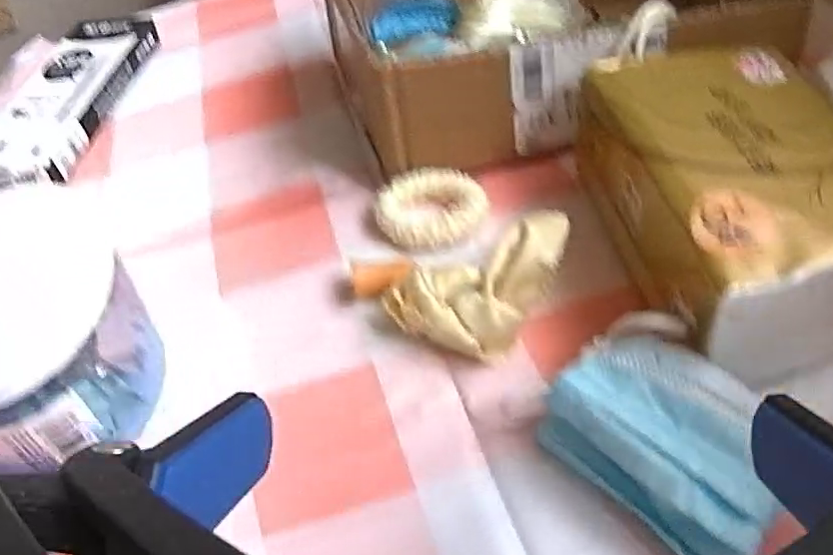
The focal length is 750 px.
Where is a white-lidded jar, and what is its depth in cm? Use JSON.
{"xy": [18, 326], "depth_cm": 20.2}
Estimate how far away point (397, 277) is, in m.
0.291
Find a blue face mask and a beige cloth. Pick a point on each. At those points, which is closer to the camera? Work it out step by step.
Blue face mask: at (656, 425), depth ≈ 22.3 cm
Beige cloth: at (461, 308), depth ≈ 26.6 cm
Depths: 22.3 < 26.6
Closer to the camera: blue face mask
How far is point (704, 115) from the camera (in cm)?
28.1
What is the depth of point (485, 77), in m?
0.311
